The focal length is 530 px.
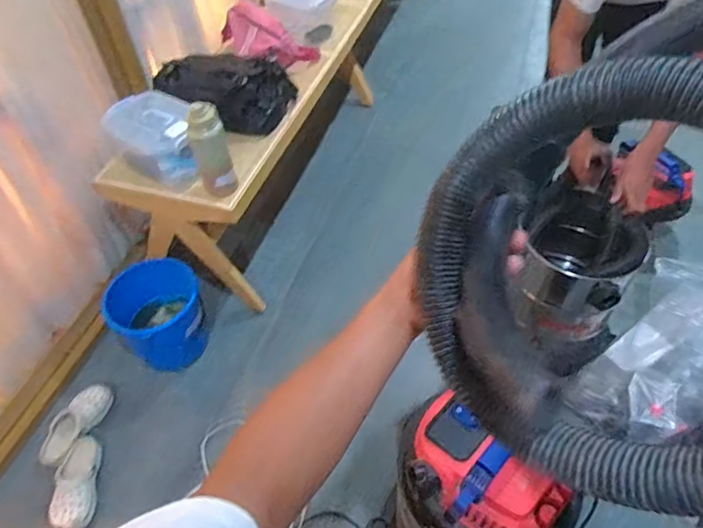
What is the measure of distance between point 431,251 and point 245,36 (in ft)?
5.434

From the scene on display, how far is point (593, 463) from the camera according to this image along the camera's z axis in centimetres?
34.3

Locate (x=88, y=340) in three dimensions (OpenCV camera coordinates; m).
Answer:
(-0.824, 0.240, 1.697)

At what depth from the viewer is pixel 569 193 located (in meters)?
1.331

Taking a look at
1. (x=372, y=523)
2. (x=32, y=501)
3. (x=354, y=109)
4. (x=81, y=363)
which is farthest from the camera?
(x=354, y=109)

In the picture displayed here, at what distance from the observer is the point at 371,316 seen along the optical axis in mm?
466

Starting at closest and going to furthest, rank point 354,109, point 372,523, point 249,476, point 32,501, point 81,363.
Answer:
point 249,476 → point 372,523 → point 32,501 → point 81,363 → point 354,109

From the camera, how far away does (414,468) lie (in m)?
0.881

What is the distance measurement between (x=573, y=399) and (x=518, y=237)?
1.186m

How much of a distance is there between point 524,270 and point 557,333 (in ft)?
0.735

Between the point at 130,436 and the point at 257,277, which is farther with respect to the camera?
the point at 257,277

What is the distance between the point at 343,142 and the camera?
2307 millimetres

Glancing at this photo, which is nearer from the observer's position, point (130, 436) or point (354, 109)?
point (130, 436)

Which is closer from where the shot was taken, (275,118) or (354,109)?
(275,118)

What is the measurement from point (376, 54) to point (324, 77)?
0.995 meters

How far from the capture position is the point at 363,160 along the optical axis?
224.3cm

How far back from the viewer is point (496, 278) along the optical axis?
0.404 meters

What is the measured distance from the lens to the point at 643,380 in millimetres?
1331

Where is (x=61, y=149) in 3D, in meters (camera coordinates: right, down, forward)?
(-0.862, -0.340, 1.609)

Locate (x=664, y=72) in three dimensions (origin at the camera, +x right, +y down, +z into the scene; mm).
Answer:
(183, -112, 307)

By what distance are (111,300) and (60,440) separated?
0.398 m

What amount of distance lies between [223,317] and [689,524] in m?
1.368

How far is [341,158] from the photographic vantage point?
226.0 cm
